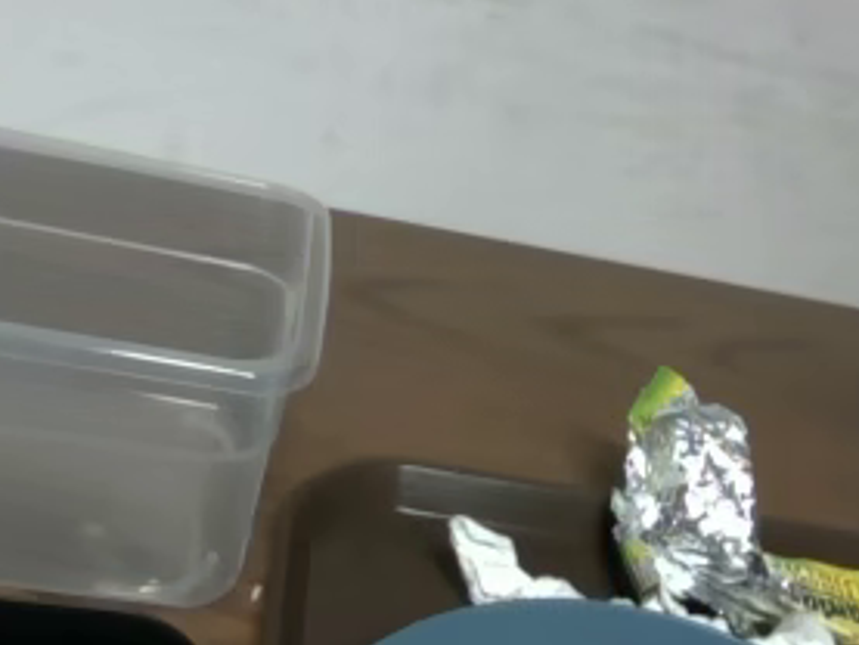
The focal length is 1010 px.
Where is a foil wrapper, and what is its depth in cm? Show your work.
Pixel: (689, 538)
Endpoints: (617, 528), (754, 488)
Size in the image = √((754 - 617)² + (528 - 488)²) = 143 px
Actual size ≈ 5.3 cm
Depth = focal length × actual size / size in the image = 1010 × 5.3 / 143 = 37.4 cm
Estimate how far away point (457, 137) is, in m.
0.596
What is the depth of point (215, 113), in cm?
57.9
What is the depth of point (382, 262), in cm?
57.3
